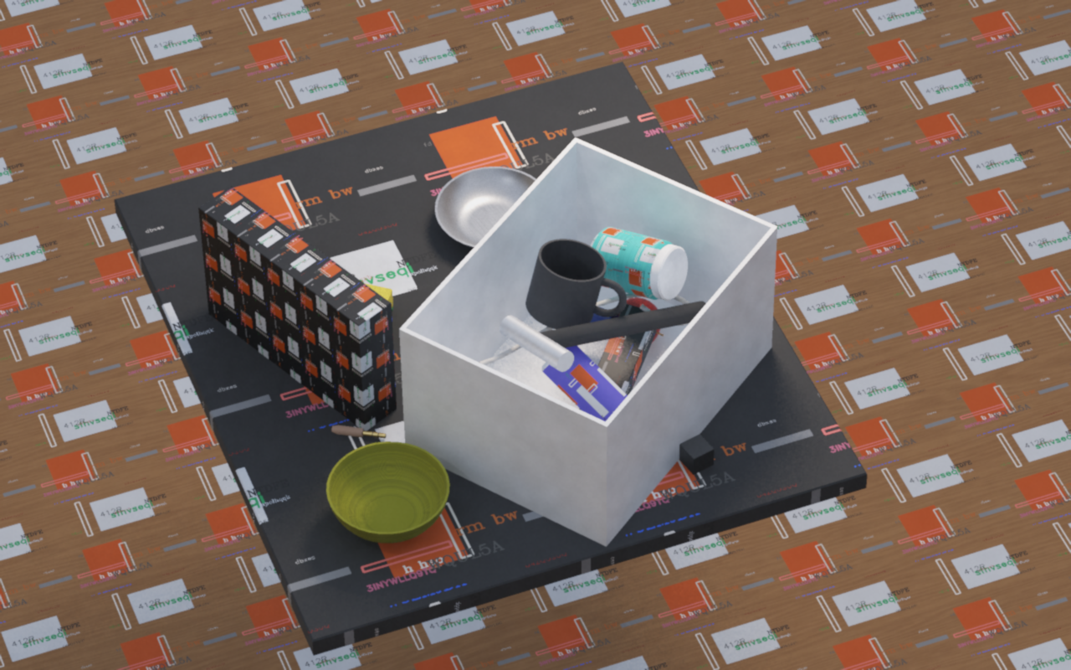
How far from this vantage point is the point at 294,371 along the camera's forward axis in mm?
5154

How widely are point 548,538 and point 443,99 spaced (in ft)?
6.361

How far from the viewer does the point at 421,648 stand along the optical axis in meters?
5.976

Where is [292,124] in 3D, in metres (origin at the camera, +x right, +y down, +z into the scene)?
(-0.408, -0.353, 6.756)

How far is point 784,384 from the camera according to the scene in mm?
5150

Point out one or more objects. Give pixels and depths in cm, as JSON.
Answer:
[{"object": "box", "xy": [299, 308], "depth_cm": 505.0}, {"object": "mug", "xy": [569, 285], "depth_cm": 496.7}]

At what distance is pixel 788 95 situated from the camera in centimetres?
679.4

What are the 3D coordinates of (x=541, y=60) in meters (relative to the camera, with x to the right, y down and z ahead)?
(0.011, -0.467, 6.858)

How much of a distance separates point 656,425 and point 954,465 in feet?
4.481

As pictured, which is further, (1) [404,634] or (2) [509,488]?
(1) [404,634]

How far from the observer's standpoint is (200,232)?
5.350 metres

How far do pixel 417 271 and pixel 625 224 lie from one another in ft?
0.970

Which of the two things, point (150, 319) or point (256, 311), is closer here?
point (256, 311)

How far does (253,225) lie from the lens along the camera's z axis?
16.668 feet

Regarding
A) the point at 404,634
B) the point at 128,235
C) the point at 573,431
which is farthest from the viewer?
the point at 404,634

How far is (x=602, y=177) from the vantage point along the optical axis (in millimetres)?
5161

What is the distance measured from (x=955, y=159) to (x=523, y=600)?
3.888ft

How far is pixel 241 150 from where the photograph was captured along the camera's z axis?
22.028 feet
